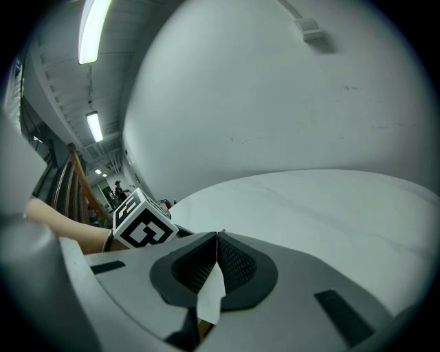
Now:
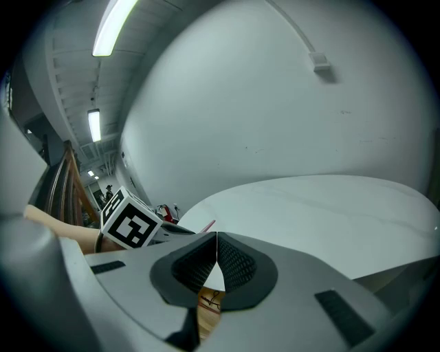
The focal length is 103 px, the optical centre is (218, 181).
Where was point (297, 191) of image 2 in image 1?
[289, 191]
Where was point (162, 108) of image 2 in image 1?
[153, 104]
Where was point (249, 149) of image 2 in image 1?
[236, 140]
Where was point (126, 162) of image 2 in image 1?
[130, 159]
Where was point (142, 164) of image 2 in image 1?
[143, 161]
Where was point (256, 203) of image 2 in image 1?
[235, 204]
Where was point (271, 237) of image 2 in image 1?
hidden
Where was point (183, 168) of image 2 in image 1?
[176, 164]
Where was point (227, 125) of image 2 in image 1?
[211, 115]
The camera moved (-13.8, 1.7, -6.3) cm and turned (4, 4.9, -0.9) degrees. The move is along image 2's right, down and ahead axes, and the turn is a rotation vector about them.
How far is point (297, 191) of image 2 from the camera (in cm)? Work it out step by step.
In image 1: (289, 191)
Lens distortion: too large to triangulate
Depth ≈ 40.4 cm
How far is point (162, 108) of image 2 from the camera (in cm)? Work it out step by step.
In image 1: (153, 104)
Lens distortion: too large to triangulate
Depth ≈ 83.4 cm
